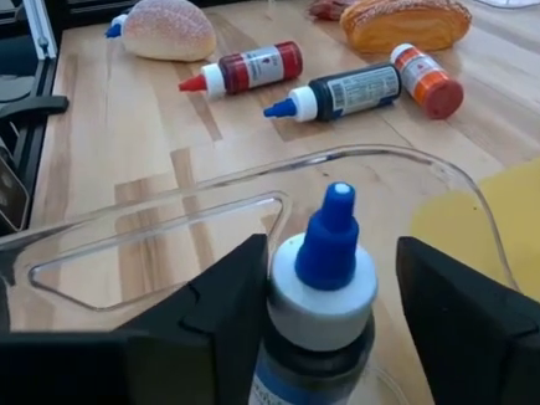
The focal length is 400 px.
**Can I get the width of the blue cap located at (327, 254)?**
about 0.011 metres

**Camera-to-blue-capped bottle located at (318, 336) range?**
about 0.090 metres

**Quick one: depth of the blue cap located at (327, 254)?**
about 0.086 metres

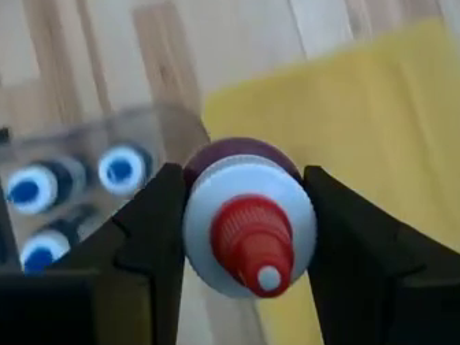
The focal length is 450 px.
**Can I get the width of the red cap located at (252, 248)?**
about 0.014 metres

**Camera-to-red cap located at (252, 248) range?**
about 0.073 metres

